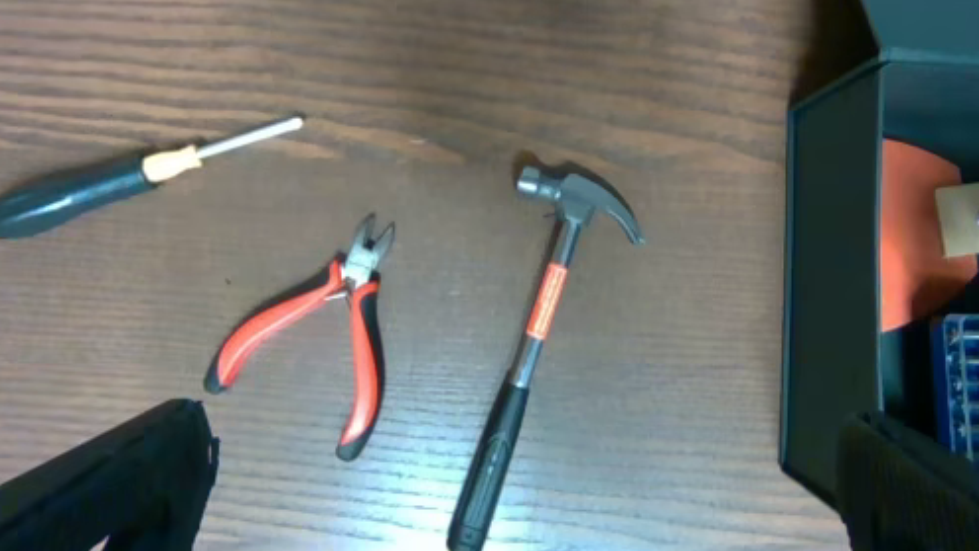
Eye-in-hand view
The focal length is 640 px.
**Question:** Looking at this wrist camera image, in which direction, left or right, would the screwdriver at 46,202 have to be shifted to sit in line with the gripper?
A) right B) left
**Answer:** A)

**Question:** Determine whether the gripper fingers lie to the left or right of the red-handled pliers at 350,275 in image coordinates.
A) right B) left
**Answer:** A)

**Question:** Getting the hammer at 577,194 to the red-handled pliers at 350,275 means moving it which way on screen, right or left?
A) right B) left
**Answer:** B)

